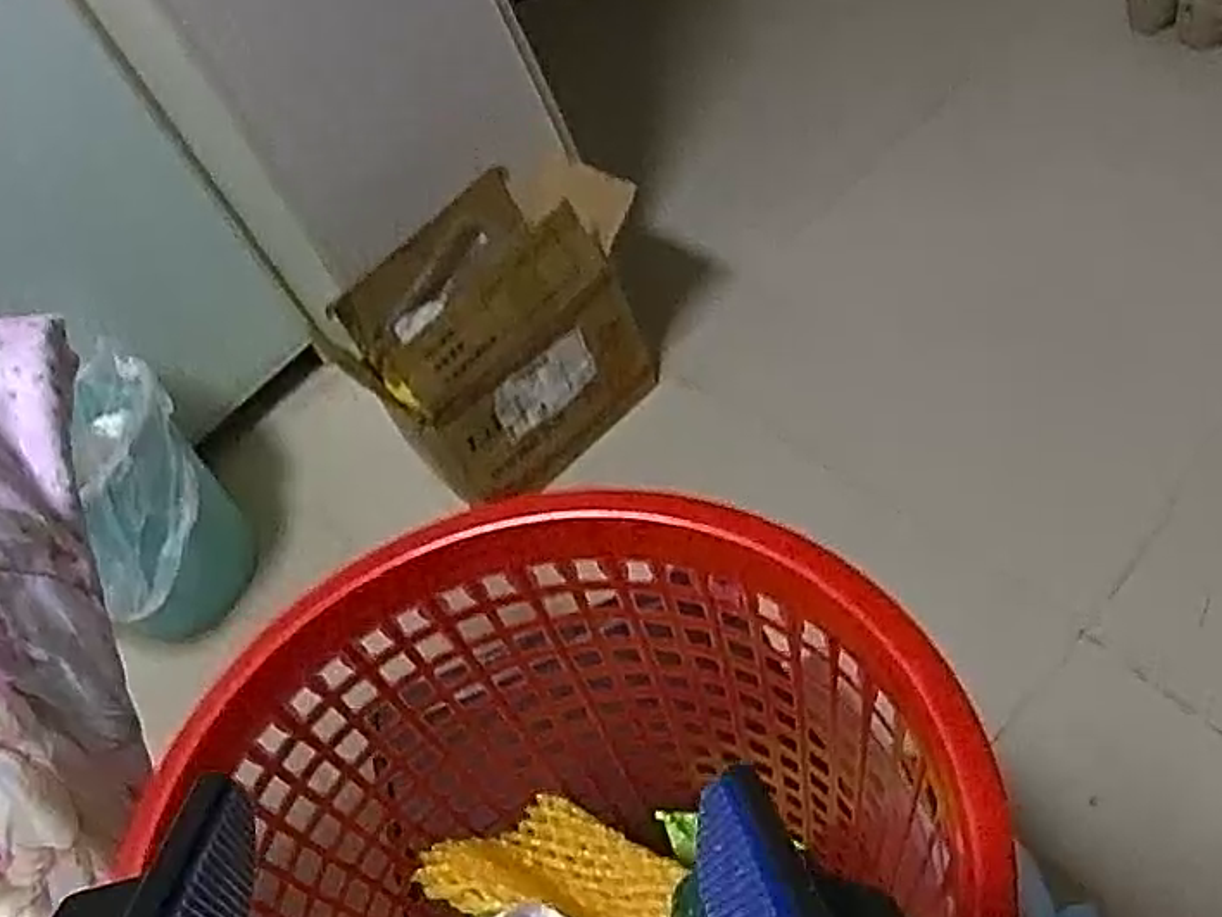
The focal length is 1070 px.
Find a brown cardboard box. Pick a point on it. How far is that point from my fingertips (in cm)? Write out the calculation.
Where the fingertips would meet: at (485, 831), depth ≈ 12.9 cm
Brown cardboard box: at (501, 342), depth ≈ 104.8 cm
Ahead = object depth - fingertip depth = 104.8 - 12.9 = 91.9 cm
Right of the fingertips ≈ 2.4 cm
Down from the fingertips ≈ -23.0 cm
Distance = sqrt(ahead^2 + right^2 + down^2) = sqrt(91.9^2 + 2.4^2 + (-23.0)^2) = 94.8 cm
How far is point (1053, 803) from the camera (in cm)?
75.9
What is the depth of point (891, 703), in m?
0.211
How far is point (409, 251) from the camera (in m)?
1.109
